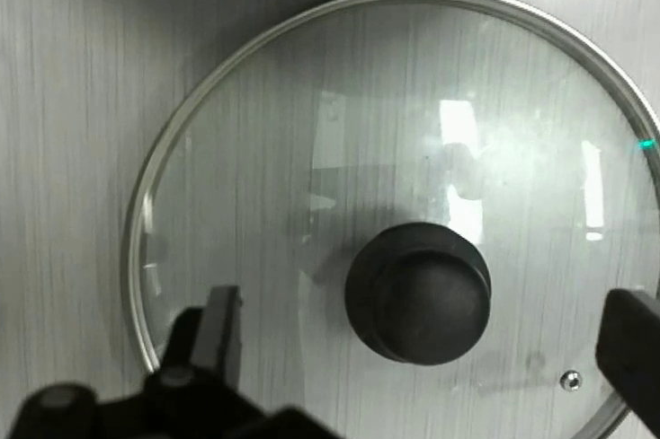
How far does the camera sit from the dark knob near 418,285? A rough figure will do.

Roughly 26 centimeters.

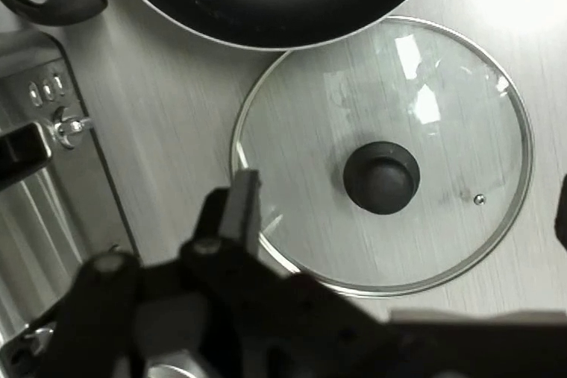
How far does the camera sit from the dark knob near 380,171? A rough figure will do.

Roughly 42 centimeters.

